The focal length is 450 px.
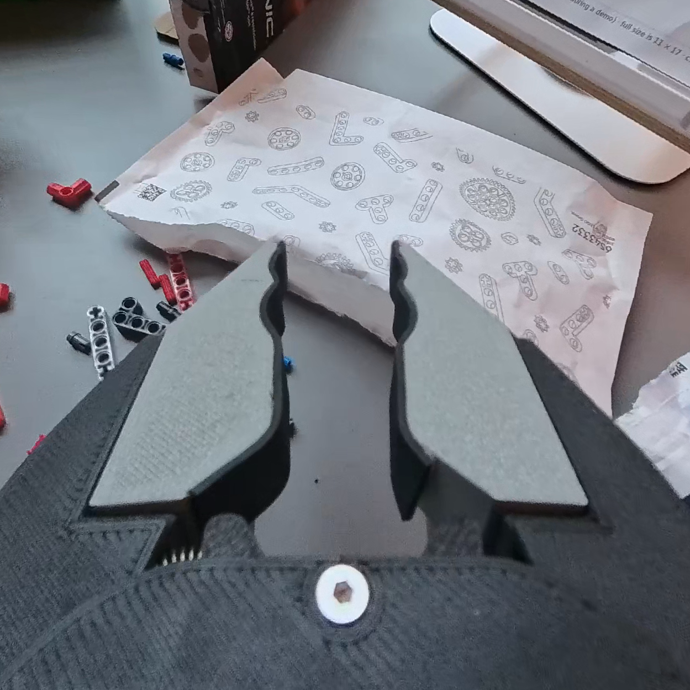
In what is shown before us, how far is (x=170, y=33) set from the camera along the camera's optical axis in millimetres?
295

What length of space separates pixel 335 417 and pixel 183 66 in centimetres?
26.6

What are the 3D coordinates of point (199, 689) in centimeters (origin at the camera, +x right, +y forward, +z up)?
(-1.4, 4.8, -3.2)

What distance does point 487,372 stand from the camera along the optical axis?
0.285 ft

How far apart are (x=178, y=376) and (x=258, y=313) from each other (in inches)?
0.92

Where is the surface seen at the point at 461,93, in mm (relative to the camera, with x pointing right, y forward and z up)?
(84, 302, 186)

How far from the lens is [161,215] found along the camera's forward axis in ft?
0.675

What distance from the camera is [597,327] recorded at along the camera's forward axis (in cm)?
20.8

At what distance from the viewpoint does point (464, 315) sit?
0.101 m

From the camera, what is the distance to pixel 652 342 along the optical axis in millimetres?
229

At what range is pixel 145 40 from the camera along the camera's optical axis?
0.295 m

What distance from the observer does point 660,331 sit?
0.763ft

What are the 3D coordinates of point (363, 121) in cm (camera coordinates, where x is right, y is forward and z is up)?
(1.1, 24.1, 13.1)

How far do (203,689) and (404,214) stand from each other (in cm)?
19.2

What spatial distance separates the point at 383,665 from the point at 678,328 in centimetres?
25.4

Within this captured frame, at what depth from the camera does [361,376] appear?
20.7cm

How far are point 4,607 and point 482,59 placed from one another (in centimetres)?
38.9
